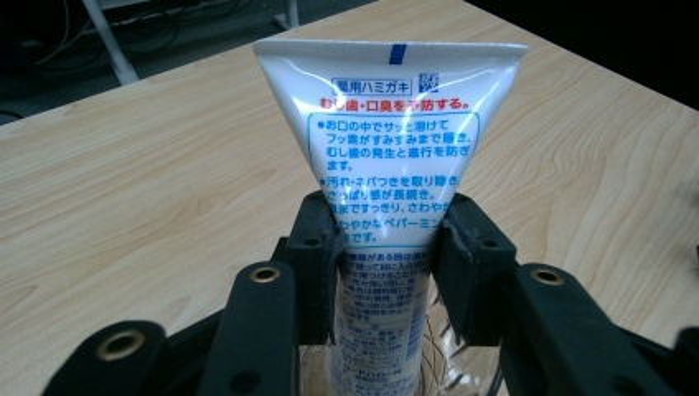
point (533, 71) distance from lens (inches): 15
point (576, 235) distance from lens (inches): 10
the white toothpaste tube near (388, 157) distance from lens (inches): 3
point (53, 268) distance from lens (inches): 9
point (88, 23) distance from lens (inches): 57
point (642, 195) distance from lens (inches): 11
